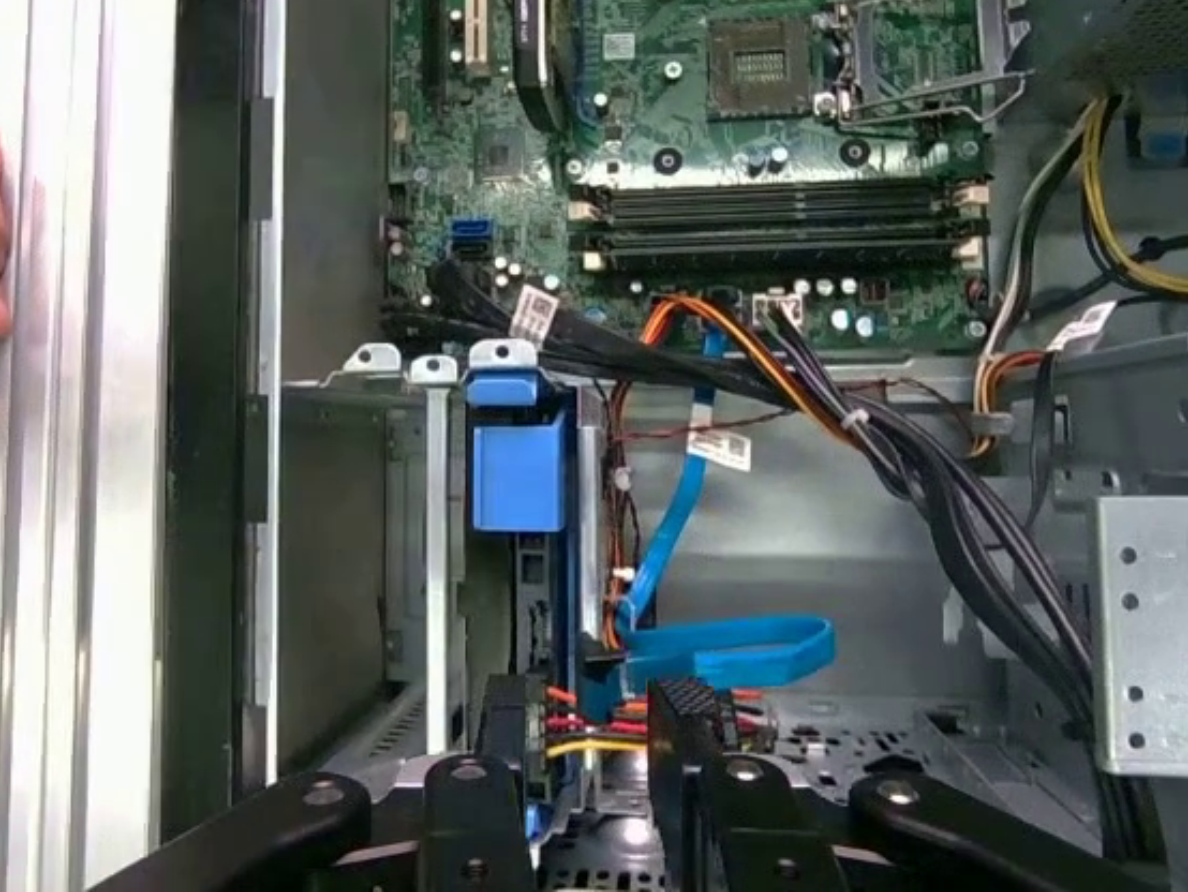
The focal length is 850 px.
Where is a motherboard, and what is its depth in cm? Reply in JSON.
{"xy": [706, 78], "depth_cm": 35.7}
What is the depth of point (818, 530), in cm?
35.6
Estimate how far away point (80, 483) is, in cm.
40.9
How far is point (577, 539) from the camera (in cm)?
22.3
